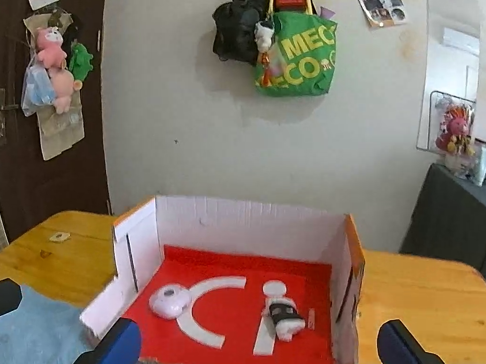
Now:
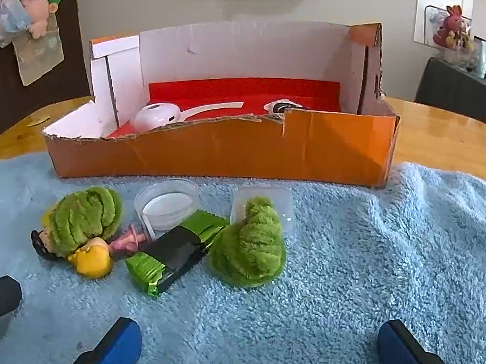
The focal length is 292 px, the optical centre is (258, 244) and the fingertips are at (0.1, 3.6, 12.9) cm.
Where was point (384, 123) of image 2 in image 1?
out of view
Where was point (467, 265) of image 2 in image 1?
out of view
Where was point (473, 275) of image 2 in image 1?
out of view
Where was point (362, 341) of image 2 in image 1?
out of view
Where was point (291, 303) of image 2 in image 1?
out of view
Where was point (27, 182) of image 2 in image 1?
[62, 340]
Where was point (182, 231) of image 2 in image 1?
out of view
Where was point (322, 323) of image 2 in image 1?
out of view
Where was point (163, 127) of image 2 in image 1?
[182, 358]
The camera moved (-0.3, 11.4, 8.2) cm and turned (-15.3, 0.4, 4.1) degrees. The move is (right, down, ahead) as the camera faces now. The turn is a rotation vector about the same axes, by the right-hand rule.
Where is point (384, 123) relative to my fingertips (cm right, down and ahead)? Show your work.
Match in image 1: out of view, so can't triangulate
Depth ≈ 15.4 cm
Right of the camera ≈ 7.6 cm
Down from the camera ≈ -7.3 cm
Offset = (right, down, depth) - fingertips = (7.6, -7.3, 15.4) - (0.1, 3.6, 12.9) = (7.5, -10.9, 2.5) cm
Between the fingers? no
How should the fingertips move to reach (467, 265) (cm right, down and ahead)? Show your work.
Match in image 1: out of view, so can't triangulate
Depth ≈ 13.5 cm
Right of the camera ≈ 11.9 cm
Down from the camera ≈ 1.2 cm
Offset = (right, down, depth) - fingertips = (11.9, 1.2, 13.5) - (0.1, 3.6, 12.9) = (11.8, -2.4, 0.6) cm
Between the fingers? no
